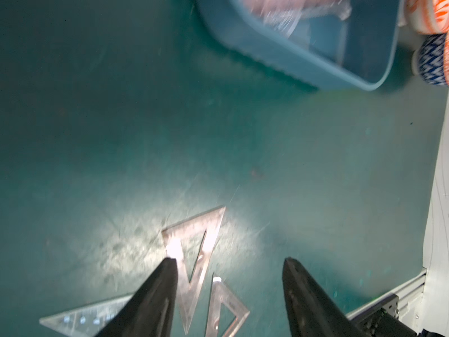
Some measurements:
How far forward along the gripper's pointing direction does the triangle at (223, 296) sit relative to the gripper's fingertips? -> 7.2cm.
